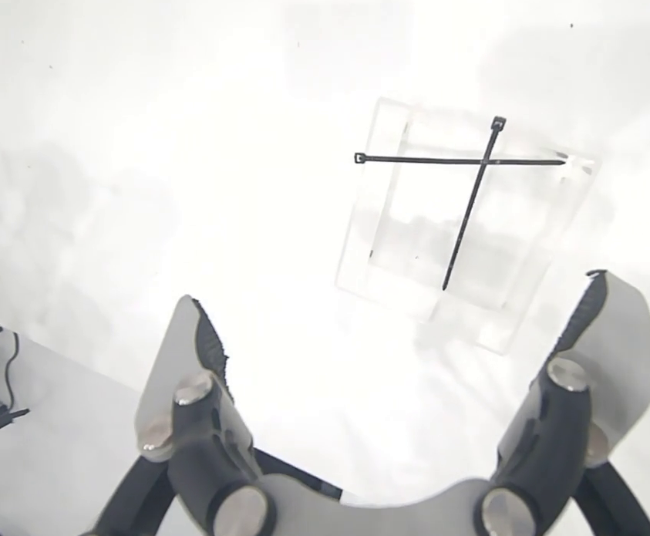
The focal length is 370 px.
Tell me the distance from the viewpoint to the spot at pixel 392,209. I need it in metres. Approx. 0.198 m
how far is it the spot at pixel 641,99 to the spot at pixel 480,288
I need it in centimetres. Approx. 11.2 cm
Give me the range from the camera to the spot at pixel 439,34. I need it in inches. Approx. 6.4 in
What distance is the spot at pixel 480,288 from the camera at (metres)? Approx. 0.185 m
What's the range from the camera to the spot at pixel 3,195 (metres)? Approx. 0.367 m
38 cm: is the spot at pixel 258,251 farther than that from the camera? Nope
